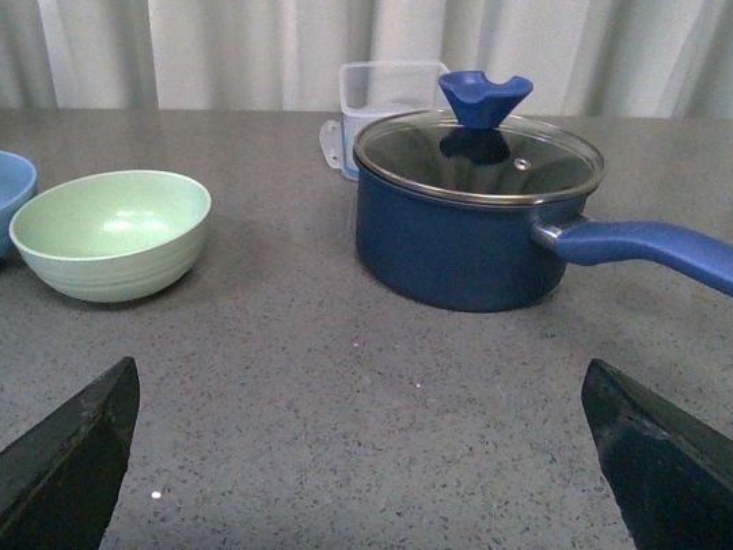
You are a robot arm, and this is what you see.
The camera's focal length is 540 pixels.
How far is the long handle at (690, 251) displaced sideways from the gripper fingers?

right by 0.171 m

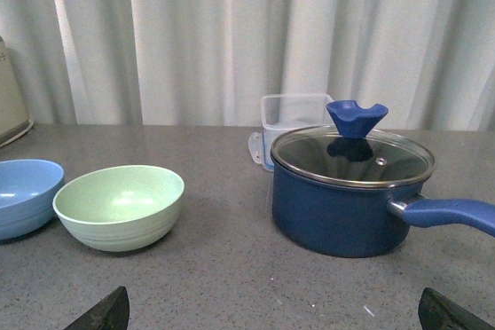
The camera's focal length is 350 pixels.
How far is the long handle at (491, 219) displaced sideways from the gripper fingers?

right by 0.172 m

